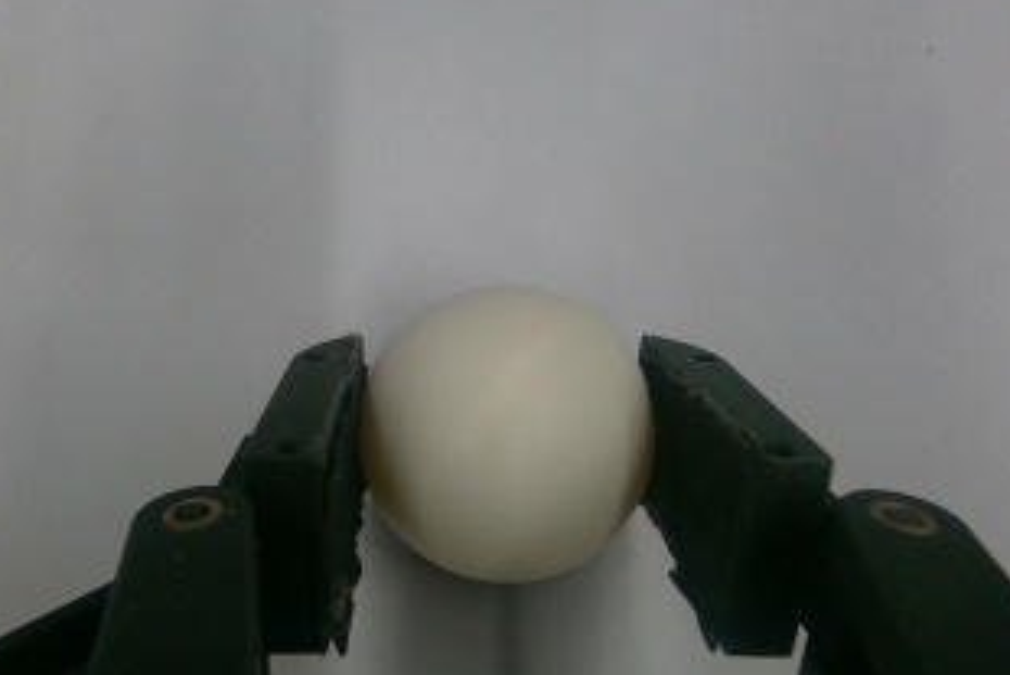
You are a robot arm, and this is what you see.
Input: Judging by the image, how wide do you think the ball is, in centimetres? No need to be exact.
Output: roughly 3 cm
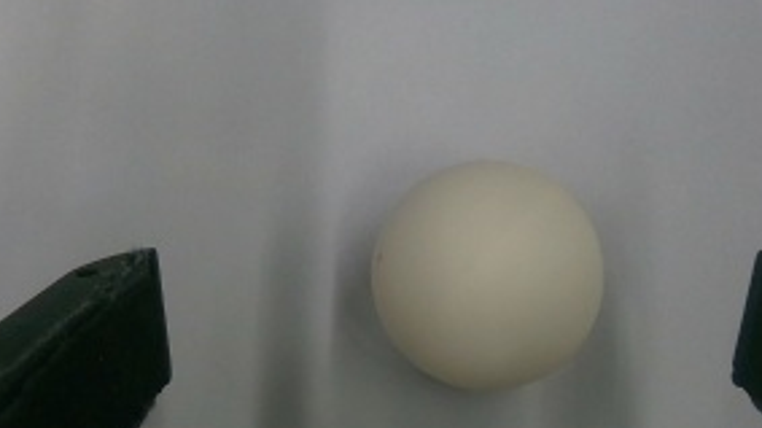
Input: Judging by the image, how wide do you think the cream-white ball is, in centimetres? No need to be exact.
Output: roughly 4 cm
